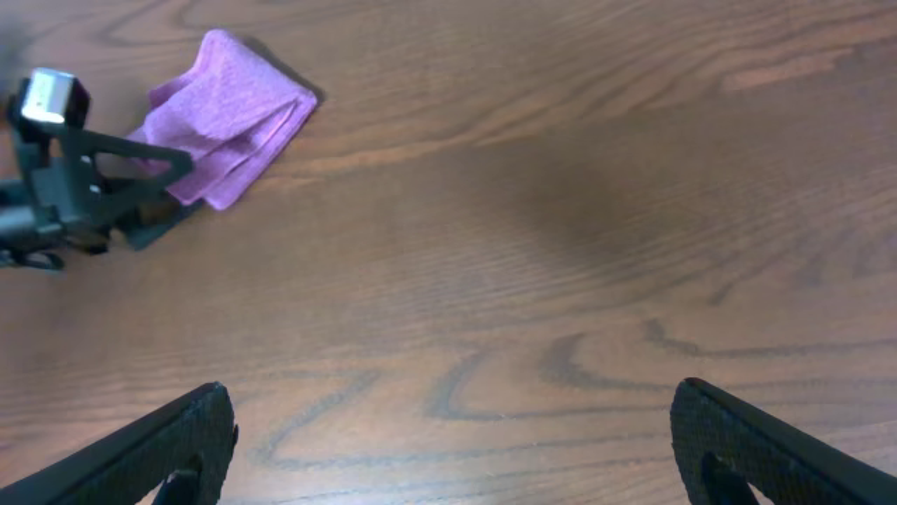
After going 0.2 metres forward, am I still short of the purple cloth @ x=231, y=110? True or false?

True

sideways + vertical offset from gripper axis to the purple cloth
Answer in m. Roughly is fine.

Move the gripper 0.19 metres to the left and 0.02 metres up.

